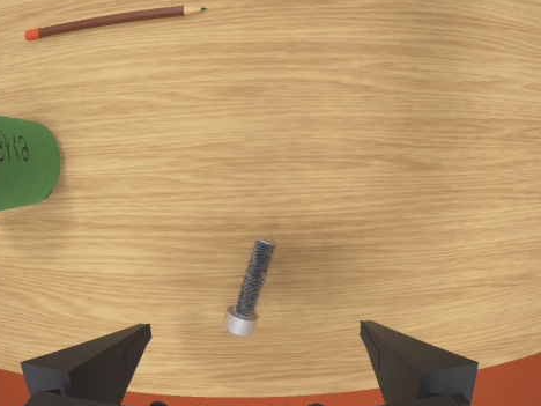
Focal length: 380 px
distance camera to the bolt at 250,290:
21 cm
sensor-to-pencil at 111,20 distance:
20 cm
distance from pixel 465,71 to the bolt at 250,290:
19 cm
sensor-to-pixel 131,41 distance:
20 cm
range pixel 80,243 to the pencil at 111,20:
14 cm
